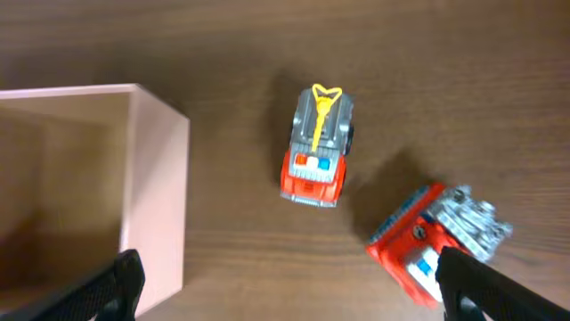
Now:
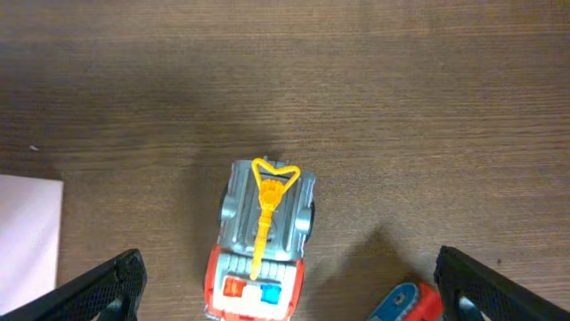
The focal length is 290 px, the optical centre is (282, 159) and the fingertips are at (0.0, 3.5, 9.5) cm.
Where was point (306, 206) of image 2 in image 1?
[346, 117]
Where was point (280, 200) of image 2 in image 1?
[329, 109]
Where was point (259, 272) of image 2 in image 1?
[317, 152]
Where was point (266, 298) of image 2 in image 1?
[321, 165]
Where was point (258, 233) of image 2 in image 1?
[316, 126]
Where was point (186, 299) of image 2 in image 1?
[267, 194]
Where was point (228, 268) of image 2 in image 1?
[298, 150]
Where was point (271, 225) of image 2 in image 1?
[324, 122]
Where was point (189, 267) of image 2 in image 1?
[268, 176]
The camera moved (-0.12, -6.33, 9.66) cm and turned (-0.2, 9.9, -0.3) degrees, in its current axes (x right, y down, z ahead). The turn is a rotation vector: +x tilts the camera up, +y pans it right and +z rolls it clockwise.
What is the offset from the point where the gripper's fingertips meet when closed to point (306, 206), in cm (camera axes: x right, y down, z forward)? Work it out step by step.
Match in image 1: (346, 117)
Lens distortion: small
With the camera's turn undone = (346, 117) rotated by (0.2, -9.9, 0.3) degrees = (295, 117)
Shift in y = 117 − 206 = -89 px
Pixels from centre = 117 − 159 = -42 px
Depth = (focal length × move down − pixels from centre × move ahead) / shift = (290 × (-6.33) − (-42) × 9.66) / (-89) = (-1835.7 − (-405.72)) / (-89) = -1429.98 / (-89) = 16.1 cm
Right of the camera = (x − centre x) × depth / focal length = (306 − 282) × 16.1 / 290 = 1.3 cm
Down from the camera = (y − centre y) × depth / focal length = (206 − 159) × 16.1 / 290 = 2.6 cm
From the fingertips = (right, down, depth) − fingertips = (1.3, 2.6, 16.1) − (0.0, 3.5, 9.5) = (1.3, -0.9, 6.6) cm
If I closed now, would that point be between the fingertips? no
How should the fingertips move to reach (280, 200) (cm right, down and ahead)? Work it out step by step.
Match in image 1: (329, 109)
Lens distortion: small
With the camera's turn undone = (329, 109) rotated by (0.2, -9.9, 0.3) degrees = (279, 109)
Shift in y = 109 − 200 = -91 px
Pixels from centre = 109 − 159 = -50 px
Depth = (focal length × move down − pixels from centre × move ahead) / shift = (290 × (-6.33) − (-50) × 9.66) / (-91) = (-1835.7 − (-483)) / (-91) = -1352.7 / (-91) = 14.9 cm
Right of the camera = (x − centre x) × depth / focal length = (280 − 282) × 14.9 / 290 = -0.1 cm
Down from the camera = (y − centre y) × depth / focal length = (200 − 159) × 14.9 / 290 = 2.1 cm
From the fingertips = (right, down, depth) − fingertips = (-0.1, 2.1, 14.9) − (0.0, 3.5, 9.5) = (-0.1, -1.4, 5.4) cm
If I closed now, would that point be between the fingertips? no
